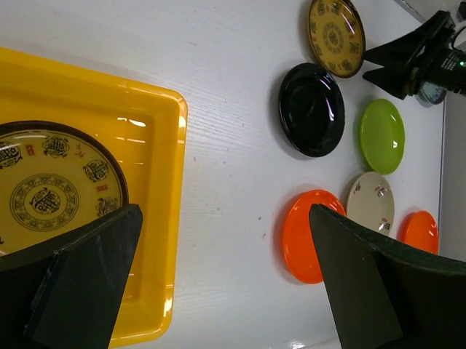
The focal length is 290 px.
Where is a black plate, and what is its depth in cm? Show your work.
Position in the image: (311, 105)
Opposite edges: (312, 63), (312, 156)
Size in the image = 156 - 63 = 93 px
True size ≈ 14.8 cm
Depth = focal length · true size / size in the image = 290 · 14.8 / 93 = 46.2 cm
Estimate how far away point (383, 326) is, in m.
0.078
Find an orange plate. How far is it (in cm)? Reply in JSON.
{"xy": [300, 252], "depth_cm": 45.0}
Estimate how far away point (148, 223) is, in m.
0.324
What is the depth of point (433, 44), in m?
0.438
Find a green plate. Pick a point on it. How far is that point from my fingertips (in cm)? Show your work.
Where the fingertips would meet: pixel (223, 209), depth ≈ 14.9 cm
Green plate: pixel (382, 129), depth ≈ 57.4 cm
Forward = object depth - fingertip depth = 57.4 - 14.9 = 42.5 cm
Right of the fingertips ≈ 30.5 cm
Down from the fingertips ≈ -11.7 cm
Distance = √(forward² + right² + down²) = √(42.5² + 30.5² + (-11.7)²) = 53.6 cm
